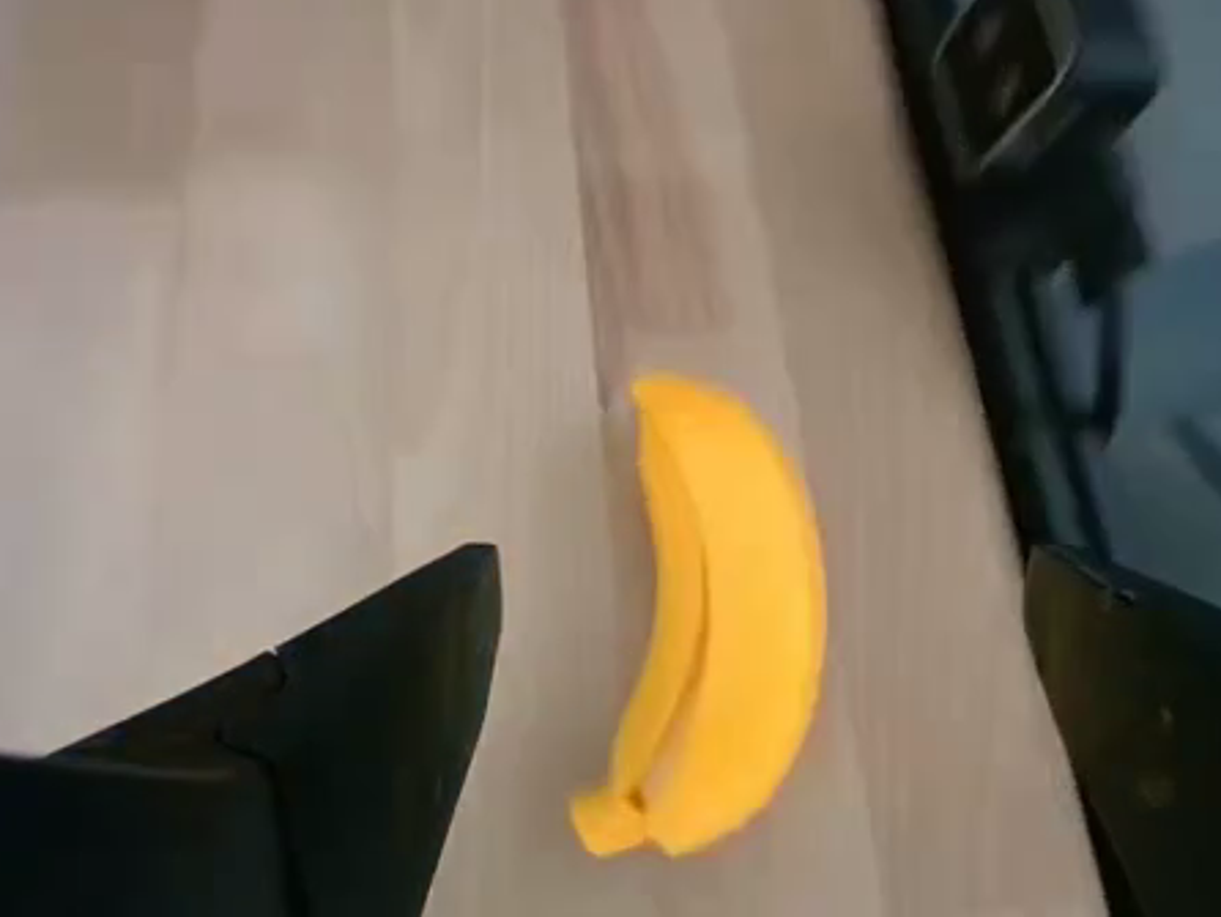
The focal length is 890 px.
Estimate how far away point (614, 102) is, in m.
0.239
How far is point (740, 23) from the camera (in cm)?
25.7
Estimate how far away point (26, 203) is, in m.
0.201
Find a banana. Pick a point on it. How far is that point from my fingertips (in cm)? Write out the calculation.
Where the fingertips would meet: at (741, 588), depth ≈ 11.0 cm
Banana: at (715, 721), depth ≈ 14.2 cm
Ahead = object depth − fingertip depth = 14.2 − 11.0 = 3.2 cm
Right of the fingertips ≈ -0.1 cm
Down from the fingertips ≈ 2.7 cm
Distance = √(ahead² + right² + down²) = √(3.2² + (-0.1)² + 2.7²) = 4.2 cm
